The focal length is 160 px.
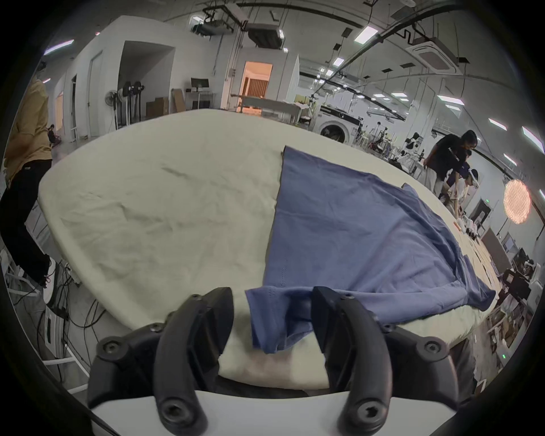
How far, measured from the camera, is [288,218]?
0.701ft

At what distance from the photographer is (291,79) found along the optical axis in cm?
486.6

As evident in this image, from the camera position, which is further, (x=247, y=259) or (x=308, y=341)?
(x=247, y=259)

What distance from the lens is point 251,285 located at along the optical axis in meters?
0.136

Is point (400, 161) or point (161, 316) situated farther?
point (400, 161)

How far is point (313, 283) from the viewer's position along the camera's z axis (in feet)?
0.498

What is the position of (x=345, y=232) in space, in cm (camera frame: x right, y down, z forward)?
(10.4, 2.1, 21.8)

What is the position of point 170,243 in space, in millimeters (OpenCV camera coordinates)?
(-105, 26, 143)

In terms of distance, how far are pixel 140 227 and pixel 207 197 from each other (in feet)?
0.322

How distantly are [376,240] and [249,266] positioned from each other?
19.3 centimetres

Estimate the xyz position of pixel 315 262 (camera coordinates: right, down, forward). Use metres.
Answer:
(0.048, 0.049, 0.171)

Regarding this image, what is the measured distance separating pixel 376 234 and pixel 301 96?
26.501 feet

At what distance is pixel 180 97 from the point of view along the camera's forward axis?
3.640 meters

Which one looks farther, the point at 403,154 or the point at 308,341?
the point at 403,154

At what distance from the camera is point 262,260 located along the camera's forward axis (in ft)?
0.522

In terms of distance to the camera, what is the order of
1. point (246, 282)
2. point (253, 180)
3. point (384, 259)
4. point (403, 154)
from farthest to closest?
1. point (403, 154)
2. point (253, 180)
3. point (384, 259)
4. point (246, 282)

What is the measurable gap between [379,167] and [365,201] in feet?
1.928

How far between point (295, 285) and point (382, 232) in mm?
187

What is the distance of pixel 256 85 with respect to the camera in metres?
5.147

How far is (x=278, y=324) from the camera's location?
0.090 m

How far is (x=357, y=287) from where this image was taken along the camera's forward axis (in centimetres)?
15.3

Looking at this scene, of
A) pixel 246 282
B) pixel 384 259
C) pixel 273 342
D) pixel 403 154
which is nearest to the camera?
pixel 273 342

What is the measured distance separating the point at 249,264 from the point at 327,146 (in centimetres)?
71.6
